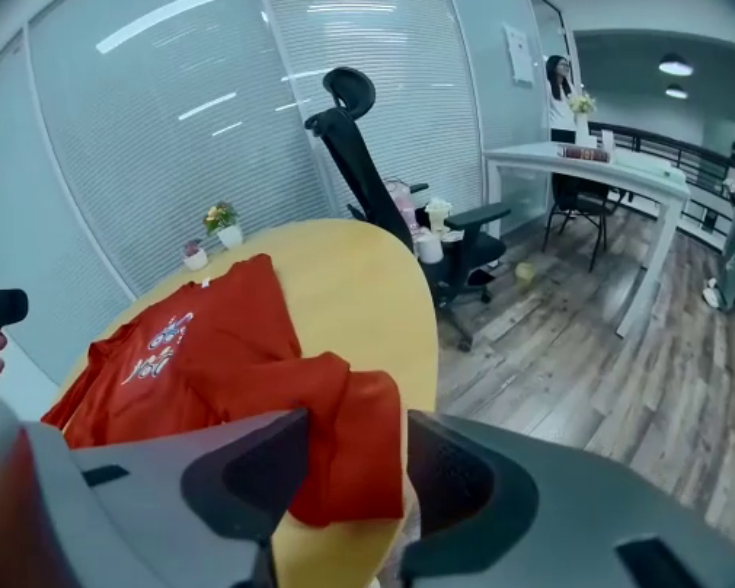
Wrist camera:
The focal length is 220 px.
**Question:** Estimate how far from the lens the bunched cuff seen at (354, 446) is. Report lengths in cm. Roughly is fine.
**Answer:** 11 cm

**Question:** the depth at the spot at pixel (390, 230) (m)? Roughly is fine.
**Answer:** 0.68 m

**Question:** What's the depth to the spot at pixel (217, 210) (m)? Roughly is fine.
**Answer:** 0.56 m

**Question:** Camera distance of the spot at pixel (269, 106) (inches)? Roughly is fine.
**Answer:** 28 in

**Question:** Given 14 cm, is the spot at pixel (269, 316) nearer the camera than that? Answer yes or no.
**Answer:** no

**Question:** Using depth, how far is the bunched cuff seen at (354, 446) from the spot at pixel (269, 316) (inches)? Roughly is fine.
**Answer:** 7 in

